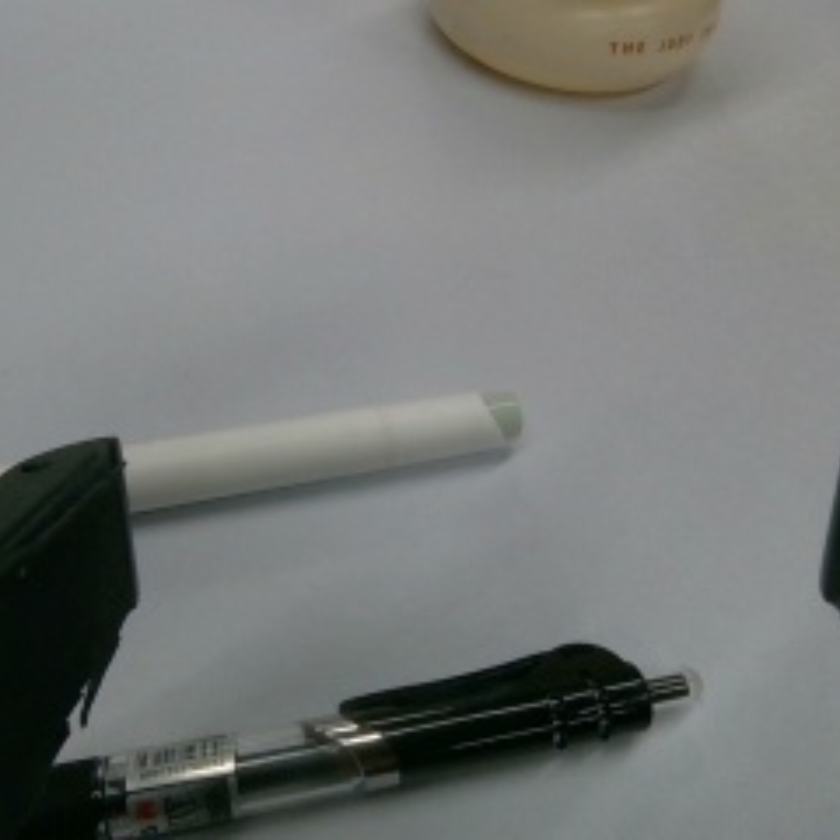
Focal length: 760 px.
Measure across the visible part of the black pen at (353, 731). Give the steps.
Real size ≈ 1.3 cm
Endpoints: (346, 700), (366, 788)
Apparent size = √((366 − 346)² + (788 − 700)²) = 90 px
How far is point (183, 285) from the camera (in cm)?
18.4
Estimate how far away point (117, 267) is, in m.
0.186
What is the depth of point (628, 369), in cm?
18.2
